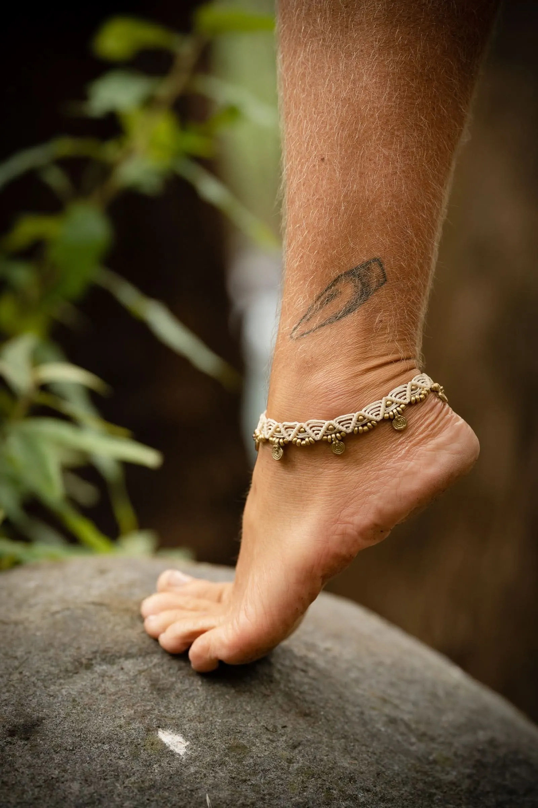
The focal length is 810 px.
(1) Could you tell me how far apart the green leaf at pixel (89, 440) and the cream macrame anklet at pixel (346, 422) really are? [centimetres] A rough figure will do. Reply in plain English.
Solution: Approximately 21 centimeters.
(2) Which one is less deep in the scene, the green leaf at pixel (89, 440) or the cream macrame anklet at pixel (346, 422)? Reply in plain English.
Solution: The cream macrame anklet.
(3) Estimate the physical length of the green leaf at pixel (89, 440) from the picture. [centimetres] A rough figure will do. Reply in plain English.
Solution: 10 centimeters, roughly.
